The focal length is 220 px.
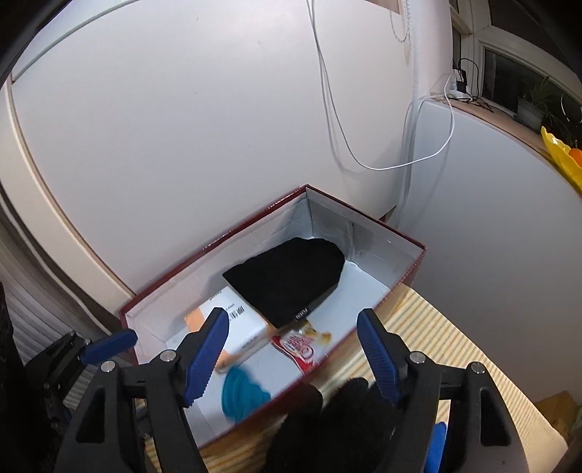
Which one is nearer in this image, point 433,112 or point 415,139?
point 433,112

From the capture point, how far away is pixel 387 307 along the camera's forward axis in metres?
0.20

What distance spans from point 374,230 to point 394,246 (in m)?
0.03

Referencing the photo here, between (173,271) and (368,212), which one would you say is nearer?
(173,271)

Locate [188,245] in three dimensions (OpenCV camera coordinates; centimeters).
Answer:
(-12.2, -0.8, 24.4)

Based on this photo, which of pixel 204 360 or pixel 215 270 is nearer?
pixel 204 360

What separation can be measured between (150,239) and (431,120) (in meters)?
0.55

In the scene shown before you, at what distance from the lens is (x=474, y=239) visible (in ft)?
1.35

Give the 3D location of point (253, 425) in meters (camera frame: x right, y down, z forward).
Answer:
(-0.032, 0.144, 0.144)

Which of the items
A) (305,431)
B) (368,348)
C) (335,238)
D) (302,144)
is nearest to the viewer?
(368,348)

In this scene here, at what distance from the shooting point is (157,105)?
0.14 m

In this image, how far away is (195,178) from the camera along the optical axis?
0.674 ft

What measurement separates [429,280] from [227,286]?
612mm

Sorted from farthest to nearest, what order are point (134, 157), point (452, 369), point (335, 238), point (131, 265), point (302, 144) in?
point (335, 238) → point (302, 144) → point (131, 265) → point (134, 157) → point (452, 369)

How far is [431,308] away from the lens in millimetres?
257

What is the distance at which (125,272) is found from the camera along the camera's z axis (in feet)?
0.66

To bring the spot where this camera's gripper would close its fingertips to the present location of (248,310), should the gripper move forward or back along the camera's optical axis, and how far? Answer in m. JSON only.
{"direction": "forward", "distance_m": 0.113}

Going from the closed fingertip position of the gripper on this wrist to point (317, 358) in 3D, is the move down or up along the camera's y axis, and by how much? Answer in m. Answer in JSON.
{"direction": "down", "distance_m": 0.083}

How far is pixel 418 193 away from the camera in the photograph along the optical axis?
0.50 metres

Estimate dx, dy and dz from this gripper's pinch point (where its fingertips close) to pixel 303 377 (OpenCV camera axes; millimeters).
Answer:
(6, 51, 10)

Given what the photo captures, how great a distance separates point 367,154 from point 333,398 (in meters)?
0.38

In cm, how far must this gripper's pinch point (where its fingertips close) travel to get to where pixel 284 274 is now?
13.6

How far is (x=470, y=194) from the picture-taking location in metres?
0.37

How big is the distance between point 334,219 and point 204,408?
11.56 inches

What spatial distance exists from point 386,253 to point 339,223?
75 millimetres

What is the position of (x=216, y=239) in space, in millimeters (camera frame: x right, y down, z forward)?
(-93, -16, 266)

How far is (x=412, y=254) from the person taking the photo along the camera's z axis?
21.4 centimetres
